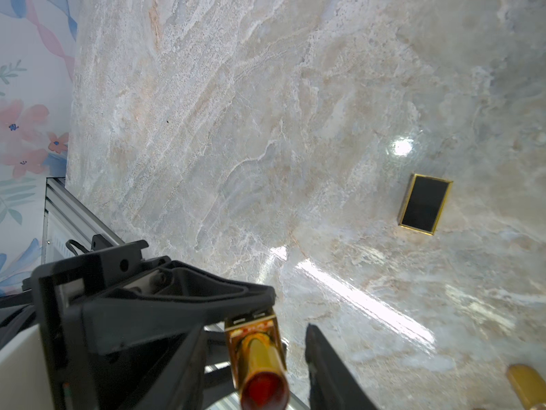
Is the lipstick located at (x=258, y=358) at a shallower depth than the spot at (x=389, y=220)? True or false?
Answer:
true
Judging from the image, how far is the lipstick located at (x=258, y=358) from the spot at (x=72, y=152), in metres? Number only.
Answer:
0.517
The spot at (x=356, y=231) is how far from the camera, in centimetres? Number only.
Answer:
21.3
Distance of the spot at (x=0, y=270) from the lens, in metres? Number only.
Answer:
0.441
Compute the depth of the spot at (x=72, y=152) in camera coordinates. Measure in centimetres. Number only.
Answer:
40.8
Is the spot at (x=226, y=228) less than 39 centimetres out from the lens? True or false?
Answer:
true
